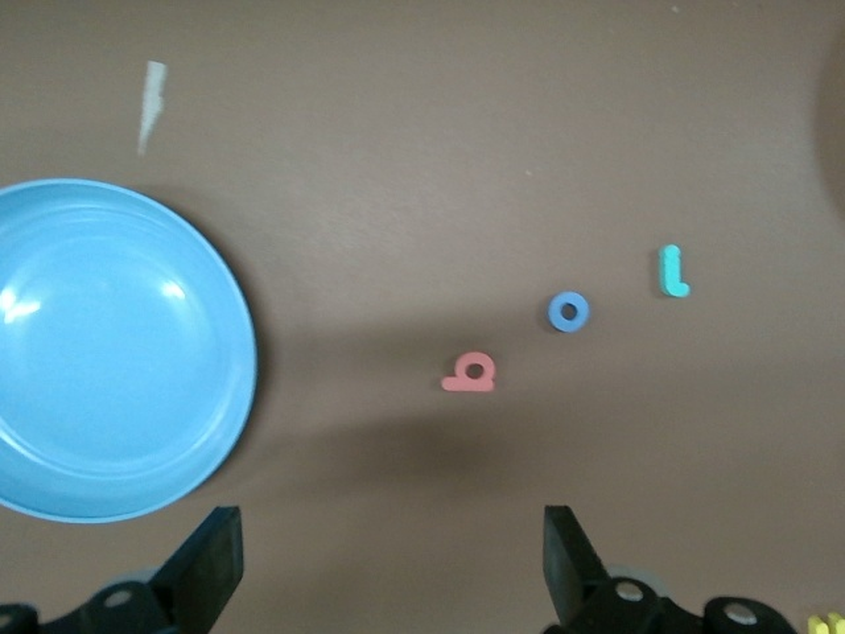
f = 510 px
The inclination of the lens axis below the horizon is 85 deg.
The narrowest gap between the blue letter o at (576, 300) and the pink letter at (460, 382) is 4.4 centimetres.
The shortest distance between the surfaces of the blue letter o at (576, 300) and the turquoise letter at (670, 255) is 4.9 centimetres.
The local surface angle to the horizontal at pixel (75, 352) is 1 deg.
